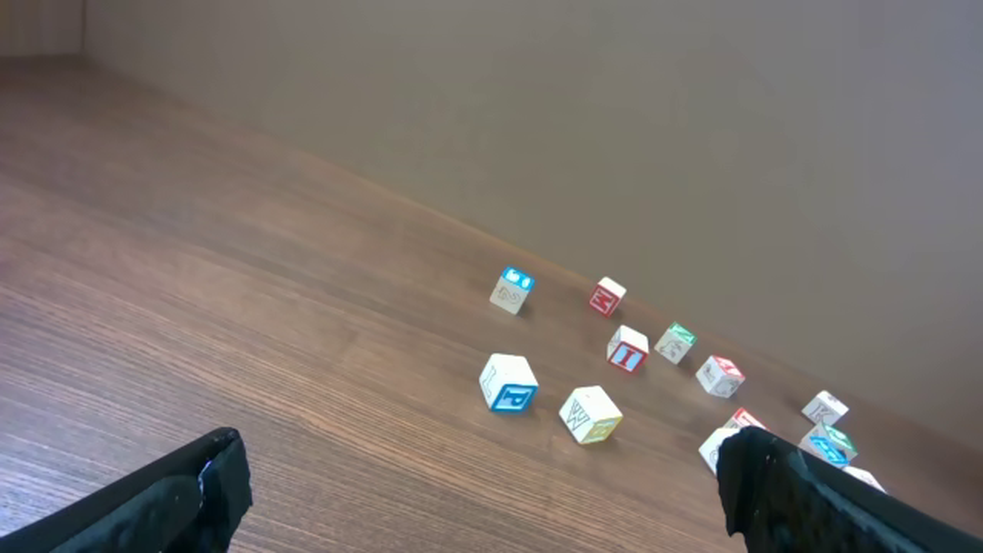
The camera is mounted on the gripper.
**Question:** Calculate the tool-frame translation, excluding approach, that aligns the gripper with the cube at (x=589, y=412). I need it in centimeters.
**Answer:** 7.0 centimeters to the right / 17.8 centimeters down

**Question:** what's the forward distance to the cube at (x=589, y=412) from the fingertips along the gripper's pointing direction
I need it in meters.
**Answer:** 0.216 meters

